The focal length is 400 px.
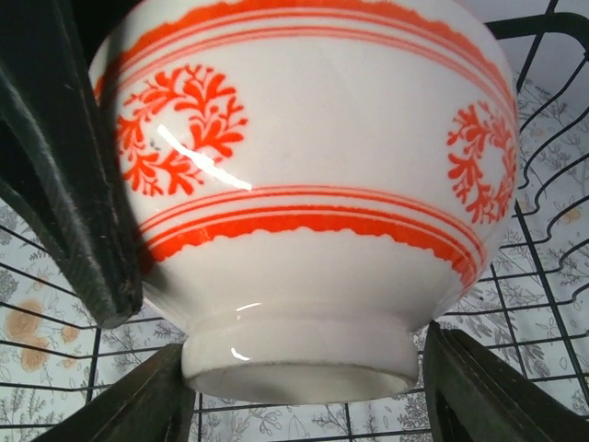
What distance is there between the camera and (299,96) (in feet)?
0.22

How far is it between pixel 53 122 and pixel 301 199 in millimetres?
42

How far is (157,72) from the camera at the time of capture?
0.07 metres

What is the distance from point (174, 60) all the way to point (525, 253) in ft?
1.19

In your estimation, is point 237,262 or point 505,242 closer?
point 237,262

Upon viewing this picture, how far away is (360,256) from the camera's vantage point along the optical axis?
0.226ft

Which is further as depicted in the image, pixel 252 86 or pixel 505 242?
pixel 505 242

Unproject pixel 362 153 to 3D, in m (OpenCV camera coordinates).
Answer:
(0.011, -0.011, 0.066)

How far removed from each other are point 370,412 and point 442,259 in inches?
10.89

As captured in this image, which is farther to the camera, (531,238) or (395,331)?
(531,238)

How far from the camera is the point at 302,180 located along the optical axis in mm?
65

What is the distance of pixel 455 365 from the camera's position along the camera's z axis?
75 mm

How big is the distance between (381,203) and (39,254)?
0.47m

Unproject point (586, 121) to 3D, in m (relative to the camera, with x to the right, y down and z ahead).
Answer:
(0.294, -0.100, 0.392)

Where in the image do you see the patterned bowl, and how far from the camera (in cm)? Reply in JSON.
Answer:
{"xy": [311, 184], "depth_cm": 6.5}

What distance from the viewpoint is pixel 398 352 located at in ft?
0.24

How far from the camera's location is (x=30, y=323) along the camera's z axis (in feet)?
1.31

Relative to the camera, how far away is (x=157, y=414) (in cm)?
7.2
